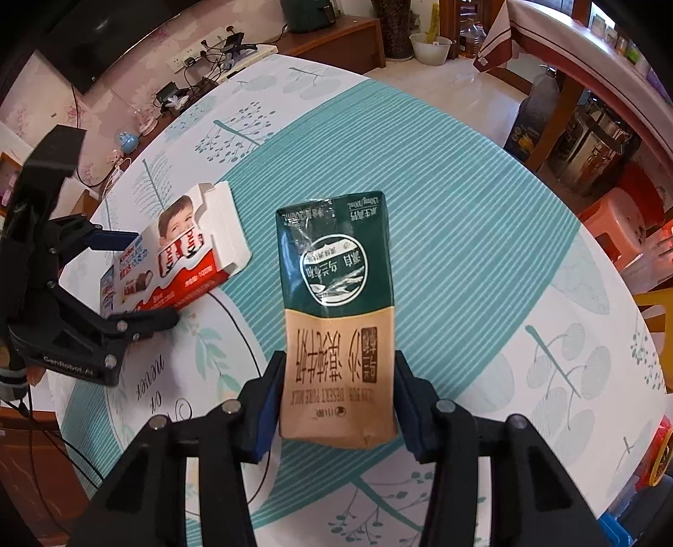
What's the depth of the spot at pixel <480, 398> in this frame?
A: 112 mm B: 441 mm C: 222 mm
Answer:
A
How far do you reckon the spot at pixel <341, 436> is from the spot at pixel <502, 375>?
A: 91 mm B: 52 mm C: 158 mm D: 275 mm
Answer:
A
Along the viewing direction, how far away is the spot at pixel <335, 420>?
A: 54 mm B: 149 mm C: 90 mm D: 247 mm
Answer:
C
